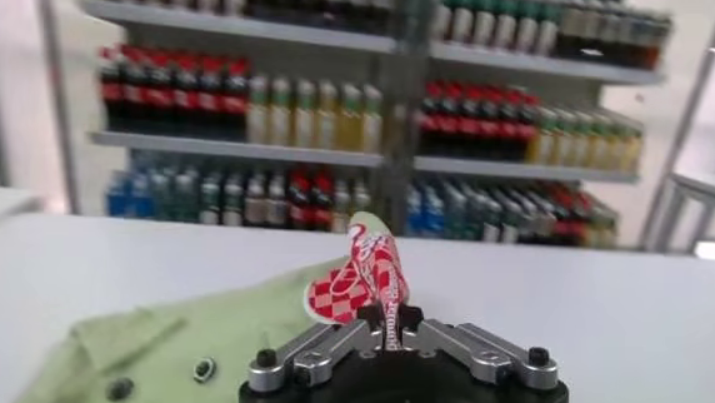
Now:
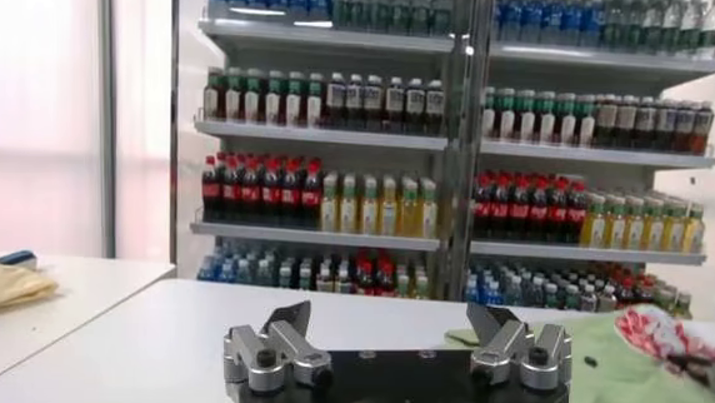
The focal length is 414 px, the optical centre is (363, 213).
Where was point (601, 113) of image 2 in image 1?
[564, 18]
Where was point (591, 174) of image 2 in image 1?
[542, 87]
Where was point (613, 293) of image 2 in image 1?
[551, 211]
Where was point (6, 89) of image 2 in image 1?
out of view
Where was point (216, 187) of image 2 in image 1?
[117, 87]
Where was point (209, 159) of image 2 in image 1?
[103, 51]
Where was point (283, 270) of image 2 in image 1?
[206, 187]
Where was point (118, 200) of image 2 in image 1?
out of view
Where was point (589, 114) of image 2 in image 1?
[549, 18]
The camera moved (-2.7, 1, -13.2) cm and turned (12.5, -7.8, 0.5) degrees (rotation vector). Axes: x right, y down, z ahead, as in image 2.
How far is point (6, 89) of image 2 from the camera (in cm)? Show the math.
In image 1: out of view, so can't triangulate
Estimated depth: about 204.1 cm
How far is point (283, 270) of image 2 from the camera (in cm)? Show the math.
In image 1: (206, 187)
Lens distortion: small
With the camera's turn undone = (206, 187) rotated by (-12.5, 7.8, -0.5) degrees = (267, 278)
Parallax in x = 267 - 283 = -16 px
Pixels from centre = 267 - 363 = -96 px
Depth = (focal length * move right - pixels from centre * move ahead) / parallax = (414 * (-2.7) - (-96) * (-13.2)) / (-16) = (-1117.8 - 1267.2) / (-16) = -2385 / (-16) = 149.1 cm
